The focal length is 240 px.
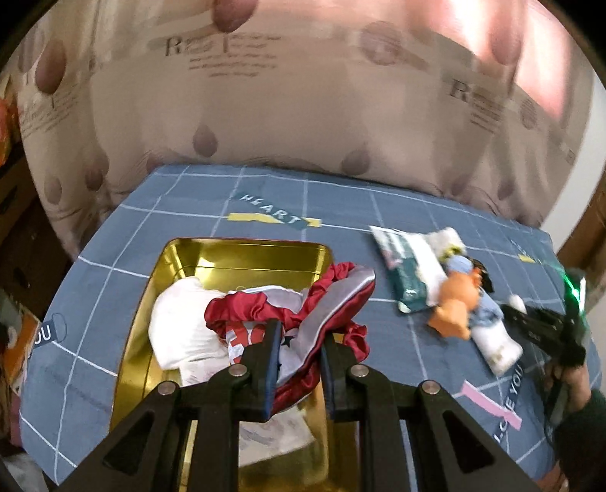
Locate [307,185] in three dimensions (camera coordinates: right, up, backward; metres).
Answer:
(0.009, 0.110, -0.420)

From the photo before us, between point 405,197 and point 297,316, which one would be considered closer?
point 297,316

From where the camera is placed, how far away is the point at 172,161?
0.433 metres

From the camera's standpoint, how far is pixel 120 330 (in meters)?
0.184

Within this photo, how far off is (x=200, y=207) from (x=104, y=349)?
0.829 feet

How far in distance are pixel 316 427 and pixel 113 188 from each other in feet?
1.967

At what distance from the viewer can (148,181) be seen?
380 mm

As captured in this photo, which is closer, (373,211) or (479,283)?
(479,283)

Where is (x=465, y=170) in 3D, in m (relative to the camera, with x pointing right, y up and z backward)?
(0.357, 0.172, -0.410)

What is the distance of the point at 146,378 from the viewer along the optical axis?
14.9cm

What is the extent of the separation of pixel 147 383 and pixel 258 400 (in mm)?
165

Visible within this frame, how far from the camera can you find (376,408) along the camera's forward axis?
2.14 inches

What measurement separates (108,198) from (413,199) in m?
0.782

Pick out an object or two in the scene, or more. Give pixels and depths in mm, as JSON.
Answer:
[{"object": "orange toy", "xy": [455, 304], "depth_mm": 206}, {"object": "open gold tin", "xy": [248, 250], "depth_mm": 244}]

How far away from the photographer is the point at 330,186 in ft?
1.407

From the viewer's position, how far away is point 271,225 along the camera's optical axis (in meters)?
0.332

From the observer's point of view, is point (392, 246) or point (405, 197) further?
point (405, 197)

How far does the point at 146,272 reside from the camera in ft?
0.799
